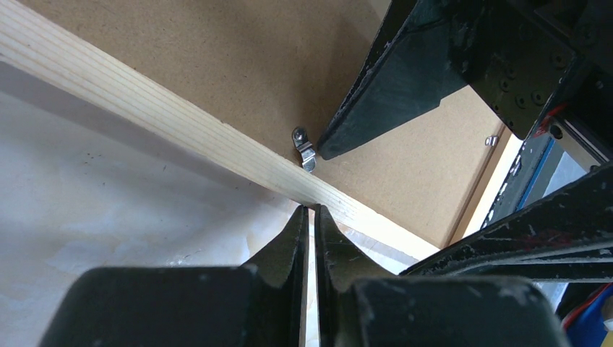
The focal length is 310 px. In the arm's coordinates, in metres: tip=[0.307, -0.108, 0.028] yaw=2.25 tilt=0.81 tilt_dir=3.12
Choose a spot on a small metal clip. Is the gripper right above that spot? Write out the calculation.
Small metal clip: at (303, 144)
Spot straight below the gripper: (291, 201)
Gap right in the image ~ 0.002 m
Gap up in the image ~ 0.032 m
Image right, in the arm's axes = (cos(yaw), sin(yaw)) = (cos(2.25), sin(2.25)) = (-0.628, 0.778)
Image up, in the arm's axes = (-sin(yaw), cos(yaw)) = (-0.778, -0.628)
Move = gap right * image right + gap up * image up = 0.002 * (-0.628, 0.778) + 0.032 * (-0.778, -0.628) = (-0.026, -0.019) m
Goal = tip + move = (0.307, -0.108) + (-0.026, -0.019) = (0.281, -0.127) m
Distance to move = sqrt((-0.026)**2 + (-0.019)**2) = 0.032 m
Lined up (within 0.02 m)? 0.032 >= 0.02, so no
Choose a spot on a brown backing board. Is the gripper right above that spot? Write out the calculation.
Brown backing board: at (260, 58)
Spot straight below the gripper: (291, 201)
Gap right in the image ~ -0.020 m
Gap up in the image ~ 0.070 m
Image right, in the arm's axes = (cos(yaw), sin(yaw)) = (cos(2.25), sin(2.25)) = (-0.628, 0.778)
Image up, in the arm's axes = (-sin(yaw), cos(yaw)) = (-0.778, -0.628)
Move = gap right * image right + gap up * image up = -0.020 * (-0.628, 0.778) + 0.070 * (-0.778, -0.628) = (-0.042, -0.060) m
Goal = tip + move = (0.307, -0.108) + (-0.042, -0.060) = (0.265, -0.168) m
Distance to move = sqrt((-0.042)**2 + (-0.060)**2) = 0.073 m
Lined up (within 0.02 m)? 0.073 >= 0.02, so no
